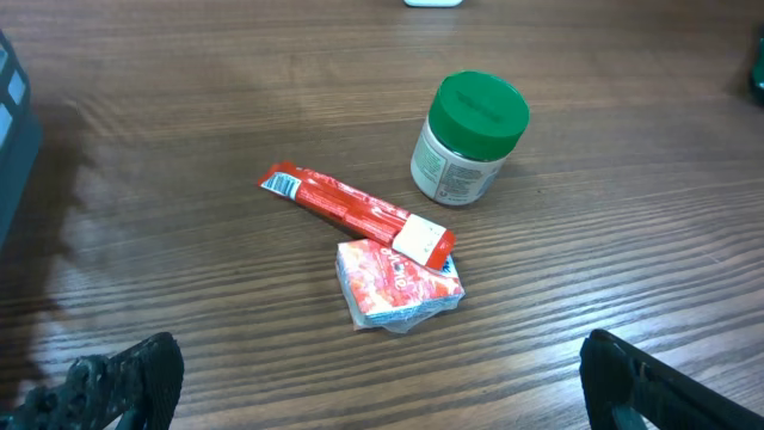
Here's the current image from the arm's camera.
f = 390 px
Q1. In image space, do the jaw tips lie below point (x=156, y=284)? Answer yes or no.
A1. yes

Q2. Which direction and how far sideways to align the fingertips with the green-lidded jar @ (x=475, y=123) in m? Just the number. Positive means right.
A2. +0.060

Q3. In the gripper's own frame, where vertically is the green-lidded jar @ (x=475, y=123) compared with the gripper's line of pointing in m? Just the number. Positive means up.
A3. +0.015

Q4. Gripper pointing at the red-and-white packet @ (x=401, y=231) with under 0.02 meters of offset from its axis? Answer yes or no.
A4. no

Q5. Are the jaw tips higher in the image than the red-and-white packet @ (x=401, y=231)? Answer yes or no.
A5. no

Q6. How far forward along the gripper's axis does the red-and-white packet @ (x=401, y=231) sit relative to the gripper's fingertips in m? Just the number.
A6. 0.151

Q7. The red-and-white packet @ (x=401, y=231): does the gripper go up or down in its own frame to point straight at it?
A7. down

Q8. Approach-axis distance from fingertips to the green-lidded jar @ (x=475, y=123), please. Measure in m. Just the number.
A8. 0.181

